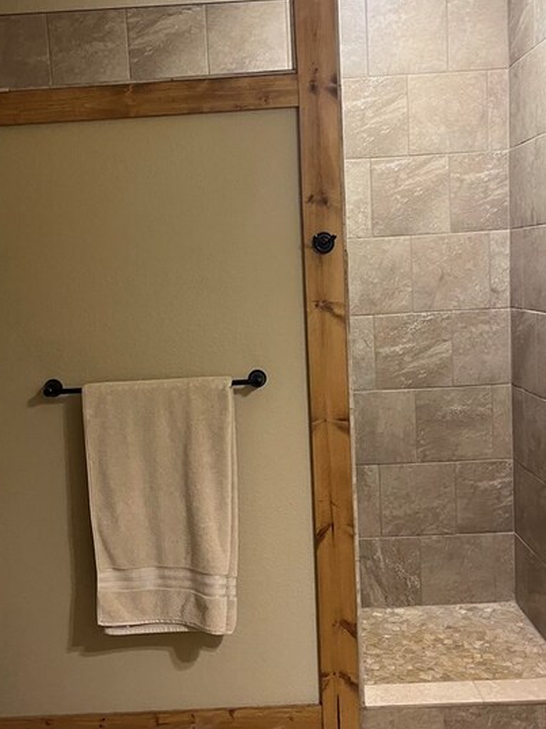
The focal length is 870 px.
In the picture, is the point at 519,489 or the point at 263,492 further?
the point at 519,489

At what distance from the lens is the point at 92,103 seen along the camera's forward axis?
224cm

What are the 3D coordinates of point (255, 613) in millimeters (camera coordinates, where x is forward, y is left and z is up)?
(2439, 50, -693)

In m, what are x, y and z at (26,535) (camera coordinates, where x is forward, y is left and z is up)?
(2.42, 0.69, -0.48)

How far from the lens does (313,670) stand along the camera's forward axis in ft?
8.08

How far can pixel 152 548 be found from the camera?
2344mm

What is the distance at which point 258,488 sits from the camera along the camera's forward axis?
239 centimetres

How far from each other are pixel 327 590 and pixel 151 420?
0.68 meters

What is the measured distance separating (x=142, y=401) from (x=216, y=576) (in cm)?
50

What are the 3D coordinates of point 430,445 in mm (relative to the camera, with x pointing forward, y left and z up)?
(3287, -585, -301)

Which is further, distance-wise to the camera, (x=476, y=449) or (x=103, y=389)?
(x=476, y=449)

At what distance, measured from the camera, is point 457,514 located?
3.31m

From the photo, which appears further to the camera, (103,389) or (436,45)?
(436,45)

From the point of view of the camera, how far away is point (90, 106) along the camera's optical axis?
224 centimetres

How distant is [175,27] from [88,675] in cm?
217

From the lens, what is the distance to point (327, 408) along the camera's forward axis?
7.71ft

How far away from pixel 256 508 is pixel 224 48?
1.68m

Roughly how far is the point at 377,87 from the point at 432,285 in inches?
29.0

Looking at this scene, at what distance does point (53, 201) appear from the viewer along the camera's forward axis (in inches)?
90.0

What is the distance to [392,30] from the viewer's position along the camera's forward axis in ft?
10.1

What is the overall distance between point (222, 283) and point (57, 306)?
1.47 ft
